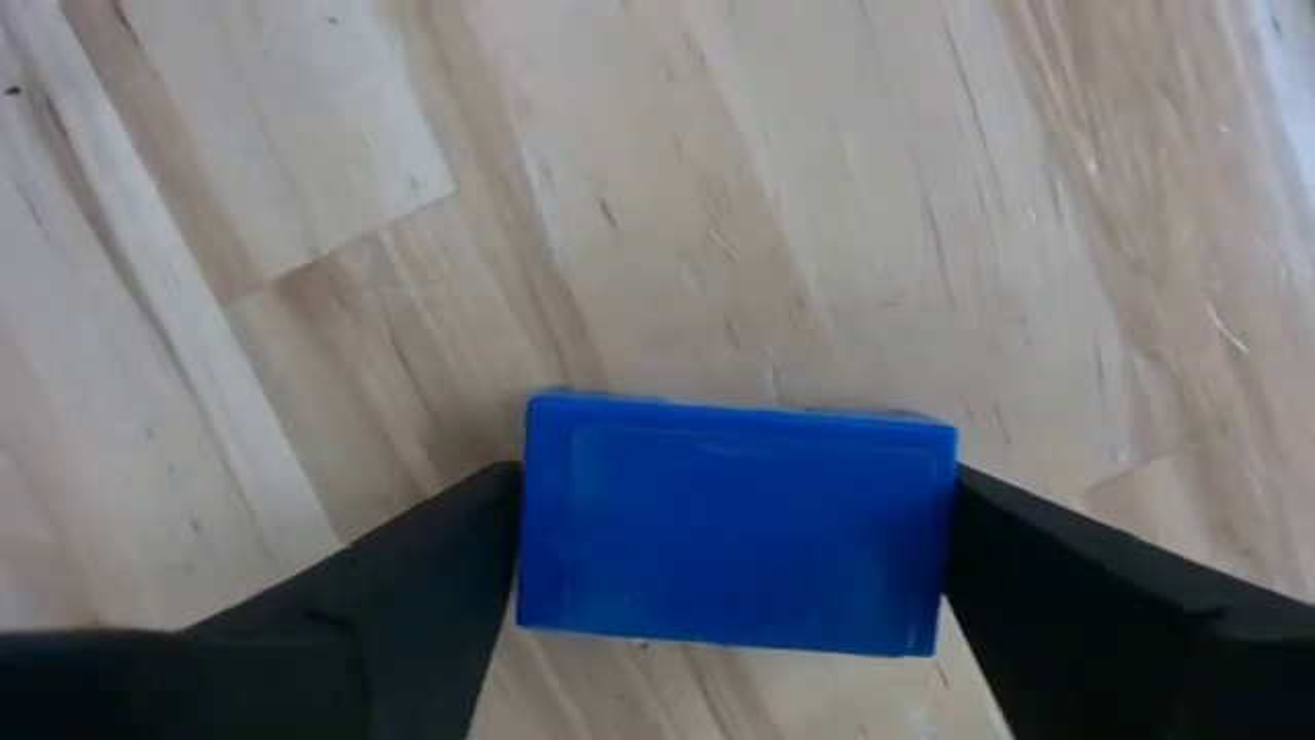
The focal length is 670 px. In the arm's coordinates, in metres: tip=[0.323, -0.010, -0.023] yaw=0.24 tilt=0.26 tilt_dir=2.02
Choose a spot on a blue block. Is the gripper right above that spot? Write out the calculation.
Blue block: at (734, 525)
Going straight down, the gripper lands at: (734, 481)
Offset right in the picture ≈ -0.001 m
Offset up in the picture ≈ 0.000 m
Picture right, in the arm's axes = (cos(yaw), sin(yaw)) = (cos(0.24), sin(0.24)) = (0.971, 0.238)
Picture up, in the arm's axes = (-sin(yaw), cos(yaw)) = (-0.238, 0.971)
Move = offset right · picture right + offset up · picture up = -0.001 · (0.971, 0.238) + 0.000 · (-0.238, 0.971) = (-0.001, 0.000) m
Target = tip + move = (0.323, -0.010) + (-0.001, 0.000) = (0.322, -0.010) m
Length of the move = √((-0.001)² + 0.000²) = 0.001 m
Lined up (within 0.02 m)? 0.001 < 0.02, so yes
